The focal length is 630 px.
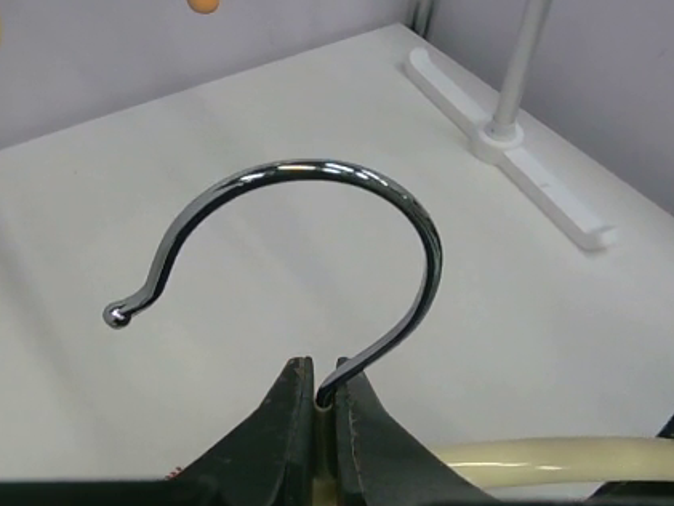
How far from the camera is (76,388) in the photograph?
1.597 feet

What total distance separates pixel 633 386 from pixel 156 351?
0.416 meters

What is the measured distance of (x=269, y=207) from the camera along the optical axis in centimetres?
64.9

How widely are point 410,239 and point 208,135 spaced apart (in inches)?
10.31

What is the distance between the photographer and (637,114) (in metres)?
0.745

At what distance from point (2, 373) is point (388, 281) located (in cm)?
34.4

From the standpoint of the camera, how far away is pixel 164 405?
486mm

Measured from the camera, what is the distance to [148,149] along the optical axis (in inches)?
27.09

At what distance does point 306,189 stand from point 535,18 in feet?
0.920

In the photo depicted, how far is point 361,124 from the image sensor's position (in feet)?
2.501

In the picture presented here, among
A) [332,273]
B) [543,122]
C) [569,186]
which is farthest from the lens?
[543,122]

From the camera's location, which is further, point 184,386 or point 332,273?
point 332,273

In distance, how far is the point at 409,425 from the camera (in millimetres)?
499

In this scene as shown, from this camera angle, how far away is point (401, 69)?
2.797 ft

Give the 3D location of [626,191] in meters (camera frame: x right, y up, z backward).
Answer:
(0.333, 0.070, -0.732)

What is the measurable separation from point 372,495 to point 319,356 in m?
0.466

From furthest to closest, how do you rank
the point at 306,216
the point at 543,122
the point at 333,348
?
the point at 543,122 → the point at 306,216 → the point at 333,348

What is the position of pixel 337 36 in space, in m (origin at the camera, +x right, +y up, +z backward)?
(-0.001, 0.300, -0.888)

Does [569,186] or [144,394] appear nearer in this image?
[144,394]

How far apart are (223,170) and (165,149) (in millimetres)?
71

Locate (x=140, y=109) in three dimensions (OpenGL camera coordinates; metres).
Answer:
(-0.230, 0.166, -0.734)

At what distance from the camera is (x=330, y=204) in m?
0.662

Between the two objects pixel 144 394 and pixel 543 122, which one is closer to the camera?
pixel 144 394
